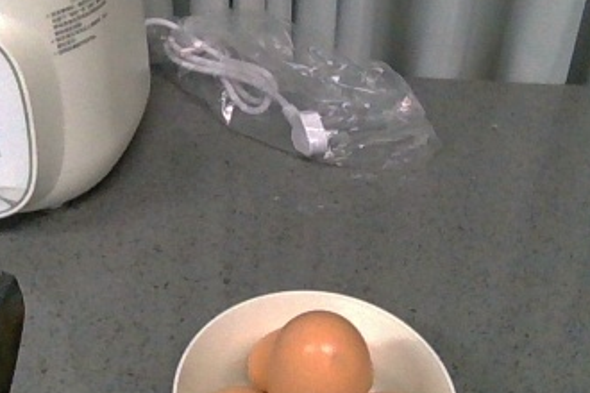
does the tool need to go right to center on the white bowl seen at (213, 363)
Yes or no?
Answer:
No.
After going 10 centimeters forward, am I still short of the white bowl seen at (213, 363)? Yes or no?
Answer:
Yes.
